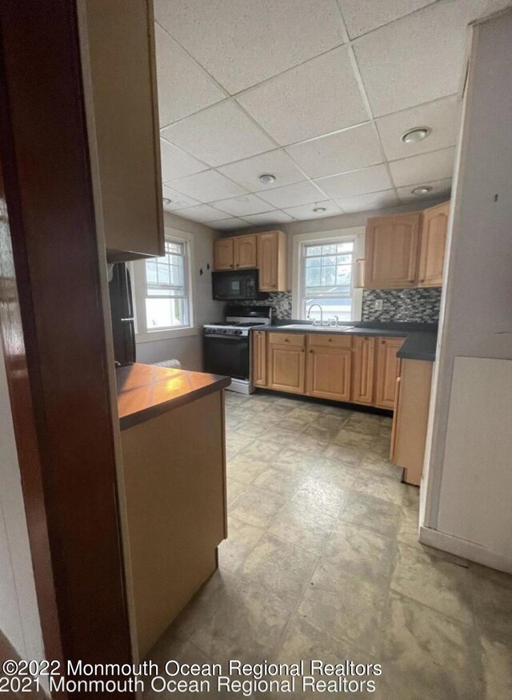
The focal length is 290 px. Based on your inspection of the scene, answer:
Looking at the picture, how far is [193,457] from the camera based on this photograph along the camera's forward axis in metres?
1.13

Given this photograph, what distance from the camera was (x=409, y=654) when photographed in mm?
1027

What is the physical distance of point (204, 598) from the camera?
1.24 metres

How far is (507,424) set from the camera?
1.27 meters

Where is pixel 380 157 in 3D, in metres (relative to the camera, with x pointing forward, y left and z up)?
(2.19, -0.95, 1.47)

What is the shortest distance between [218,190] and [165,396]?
2.53 meters

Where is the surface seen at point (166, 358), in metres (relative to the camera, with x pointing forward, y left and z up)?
(3.72, 1.15, -0.11)

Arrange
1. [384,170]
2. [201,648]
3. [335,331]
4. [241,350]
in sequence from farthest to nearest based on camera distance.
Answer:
1. [241,350]
2. [335,331]
3. [384,170]
4. [201,648]

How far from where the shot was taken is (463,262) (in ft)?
4.12

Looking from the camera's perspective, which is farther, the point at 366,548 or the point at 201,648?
the point at 366,548

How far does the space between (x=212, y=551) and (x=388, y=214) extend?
3699mm

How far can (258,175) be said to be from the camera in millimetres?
2514

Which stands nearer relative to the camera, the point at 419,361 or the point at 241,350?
the point at 419,361

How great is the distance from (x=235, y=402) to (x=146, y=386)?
8.39 ft

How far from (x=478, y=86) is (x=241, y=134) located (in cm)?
131

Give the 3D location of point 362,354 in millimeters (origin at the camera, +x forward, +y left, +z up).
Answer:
(3176, -1177, -44)

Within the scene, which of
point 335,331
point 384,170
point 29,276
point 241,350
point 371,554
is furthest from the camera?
point 241,350

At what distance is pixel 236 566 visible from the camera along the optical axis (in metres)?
1.39

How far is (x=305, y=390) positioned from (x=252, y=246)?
2.10m

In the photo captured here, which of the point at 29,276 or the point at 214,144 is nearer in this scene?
the point at 29,276

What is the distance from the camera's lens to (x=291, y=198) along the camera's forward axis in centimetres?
304

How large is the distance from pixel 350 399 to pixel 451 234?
2.27m

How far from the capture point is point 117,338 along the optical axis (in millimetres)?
1520
